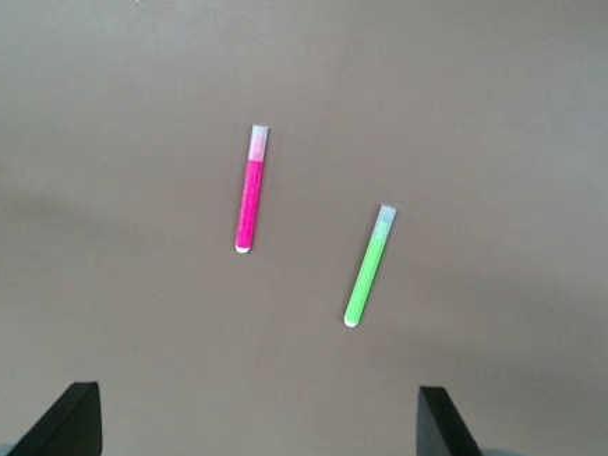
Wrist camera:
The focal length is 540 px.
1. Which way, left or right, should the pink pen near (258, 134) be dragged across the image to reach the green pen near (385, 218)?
right
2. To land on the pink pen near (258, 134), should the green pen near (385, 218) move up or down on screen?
up
